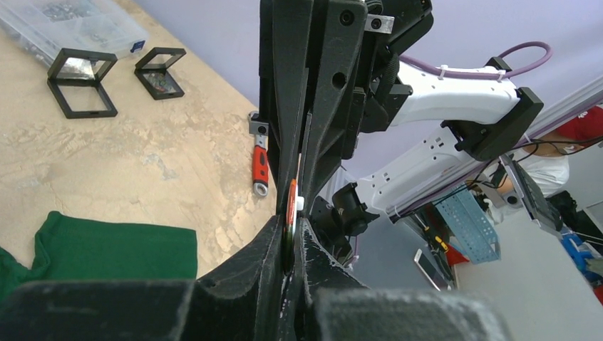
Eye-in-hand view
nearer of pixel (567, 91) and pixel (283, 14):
pixel (283, 14)
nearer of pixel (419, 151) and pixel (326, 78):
pixel (326, 78)
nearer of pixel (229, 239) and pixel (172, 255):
pixel (172, 255)
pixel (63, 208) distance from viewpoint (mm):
376
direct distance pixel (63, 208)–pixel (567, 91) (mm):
955
